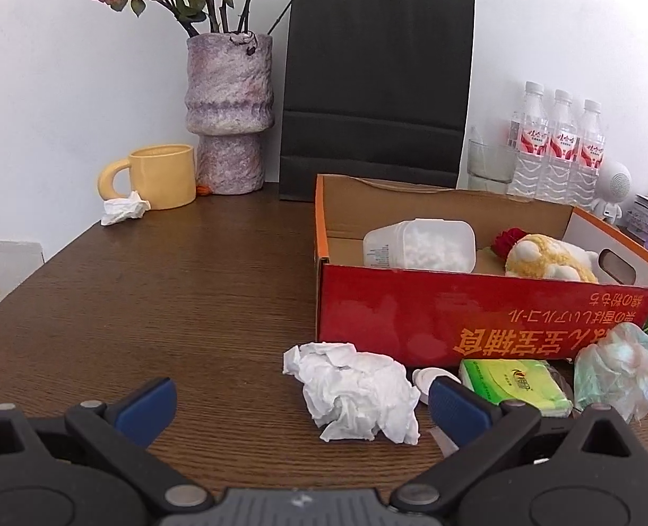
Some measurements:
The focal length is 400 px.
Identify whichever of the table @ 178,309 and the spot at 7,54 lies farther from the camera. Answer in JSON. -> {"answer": "spot at 7,54"}
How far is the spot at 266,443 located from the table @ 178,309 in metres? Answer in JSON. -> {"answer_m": 0.150}
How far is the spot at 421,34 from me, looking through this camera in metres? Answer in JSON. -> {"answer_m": 0.465}
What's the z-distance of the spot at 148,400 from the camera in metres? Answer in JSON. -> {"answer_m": 0.107}
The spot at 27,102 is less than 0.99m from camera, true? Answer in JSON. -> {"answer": true}
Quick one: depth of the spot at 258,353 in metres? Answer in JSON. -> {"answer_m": 0.261}
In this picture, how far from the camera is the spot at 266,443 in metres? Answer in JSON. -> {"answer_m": 0.193}
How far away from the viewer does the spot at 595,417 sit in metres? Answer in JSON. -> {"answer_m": 0.075}
